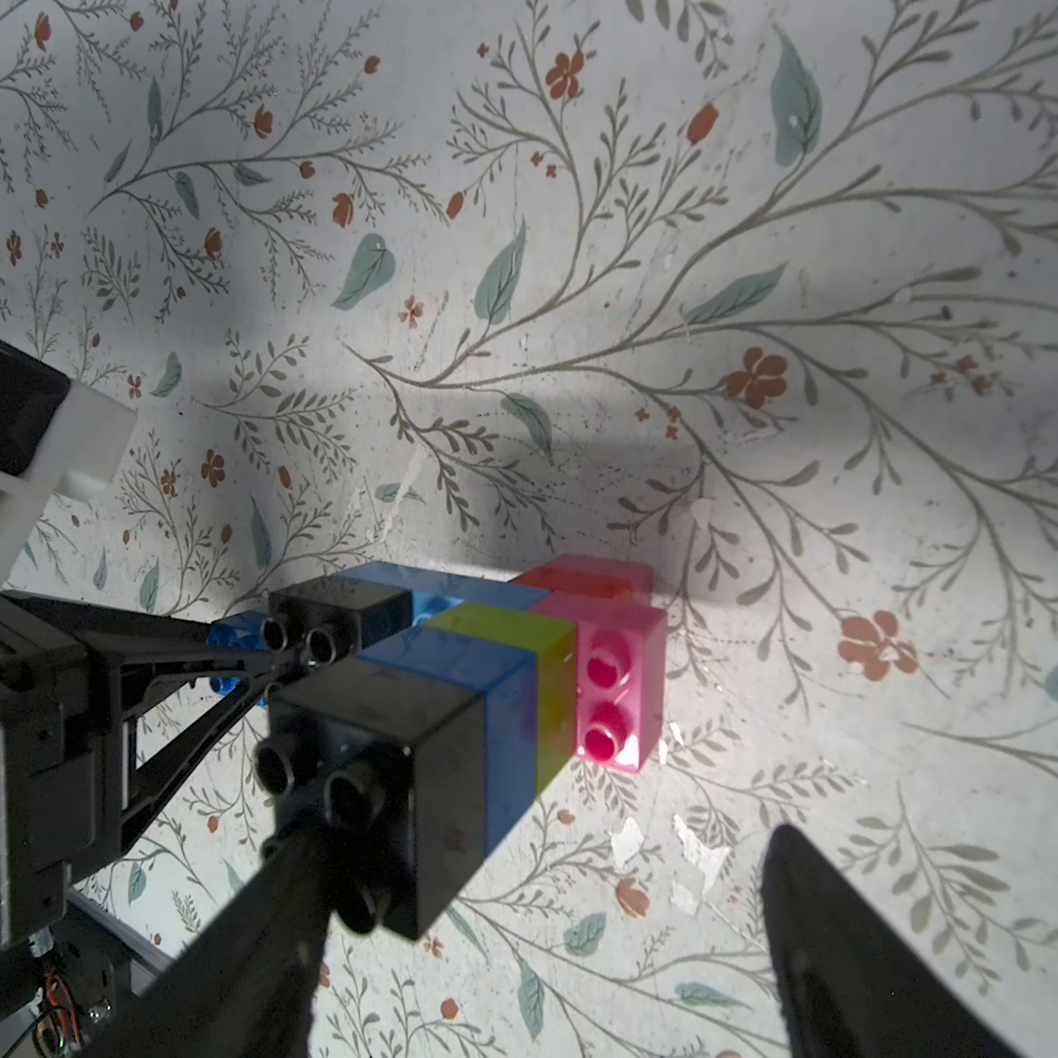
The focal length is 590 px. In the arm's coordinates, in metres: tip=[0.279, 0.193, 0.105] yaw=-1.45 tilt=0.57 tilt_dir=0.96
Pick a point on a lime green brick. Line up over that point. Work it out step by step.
Lime green brick: pixel (538, 633)
Going straight down, the gripper lands at: (645, 739)
Error right in the picture ≈ -0.020 m
Error up in the picture ≈ 0.024 m
Picture right, in the arm's axes = (cos(yaw), sin(yaw)) = (cos(-1.45), sin(-1.45)) = (0.121, -0.993)
Picture up, in the arm's axes = (-sin(yaw), cos(yaw)) = (0.993, 0.121)
Move = error right × picture right + error up × picture up = -0.020 × (0.121, -0.993) + 0.024 × (0.993, 0.121) = (0.021, 0.023) m
New position = tip + move = (0.279, 0.193) + (0.021, 0.023) = (0.300, 0.216) m
Length of the move = √(0.021² + 0.023²) = 0.031 m
Lined up to begin with (within 0.02 m)? 0.031 ≥ 0.02, so no
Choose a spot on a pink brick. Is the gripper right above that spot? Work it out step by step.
Pink brick: pixel (620, 629)
Going straight down, the gripper lands at: (645, 739)
Error right in the picture ≈ -0.006 m
Error up in the picture ≈ 0.023 m
Picture right, in the arm's axes = (cos(yaw), sin(yaw)) = (cos(-1.45), sin(-1.45)) = (0.121, -0.993)
Picture up, in the arm's axes = (-sin(yaw), cos(yaw)) = (0.993, 0.121)
Move = error right × picture right + error up × picture up = -0.006 × (0.121, -0.993) + 0.023 × (0.993, 0.121) = (0.022, 0.009) m
New position = tip + move = (0.279, 0.193) + (0.022, 0.009) = (0.301, 0.202) m
Length of the move = √(0.022² + 0.009²) = 0.024 m
Lined up (within 0.02 m)? 0.024 ≥ 0.02, so no
